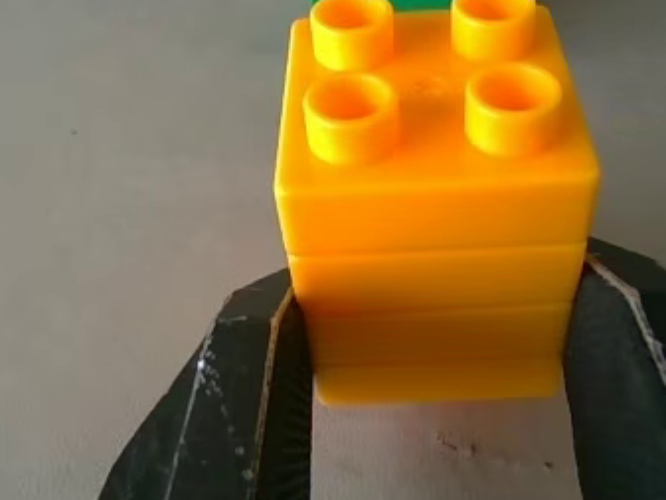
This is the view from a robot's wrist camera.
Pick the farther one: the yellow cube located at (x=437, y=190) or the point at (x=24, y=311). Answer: I'd go with the point at (x=24, y=311).
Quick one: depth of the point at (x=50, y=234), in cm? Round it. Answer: It's 14 cm away.
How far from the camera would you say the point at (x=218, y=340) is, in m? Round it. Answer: Around 0.08 m.
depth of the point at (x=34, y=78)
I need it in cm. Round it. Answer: 16 cm or so.
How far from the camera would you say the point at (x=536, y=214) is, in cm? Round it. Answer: 8 cm, roughly.
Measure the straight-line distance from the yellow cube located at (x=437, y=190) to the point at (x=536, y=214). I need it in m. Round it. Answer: Straight line: 0.01 m.
